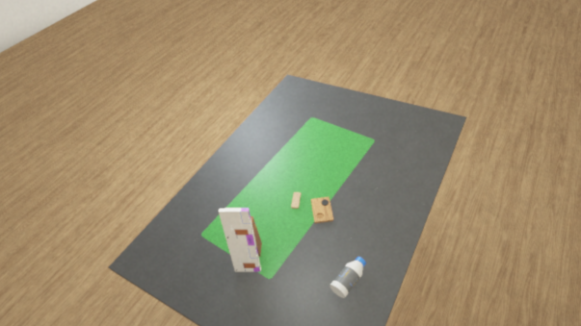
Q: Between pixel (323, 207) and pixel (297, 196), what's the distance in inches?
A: 4.0 in
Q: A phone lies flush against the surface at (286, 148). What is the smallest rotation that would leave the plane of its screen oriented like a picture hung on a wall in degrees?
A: 89 degrees
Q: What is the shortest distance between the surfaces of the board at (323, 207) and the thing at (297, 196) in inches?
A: 1.5 in
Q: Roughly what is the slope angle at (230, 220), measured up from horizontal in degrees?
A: 75 degrees
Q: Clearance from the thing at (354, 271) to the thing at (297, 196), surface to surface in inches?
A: 10.5 in
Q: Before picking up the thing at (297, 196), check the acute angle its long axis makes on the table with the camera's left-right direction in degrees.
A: 81 degrees
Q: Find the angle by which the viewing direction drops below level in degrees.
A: 46 degrees
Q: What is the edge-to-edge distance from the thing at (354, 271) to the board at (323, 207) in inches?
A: 6.3 in
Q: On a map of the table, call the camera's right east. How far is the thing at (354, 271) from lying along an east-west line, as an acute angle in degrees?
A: 49 degrees
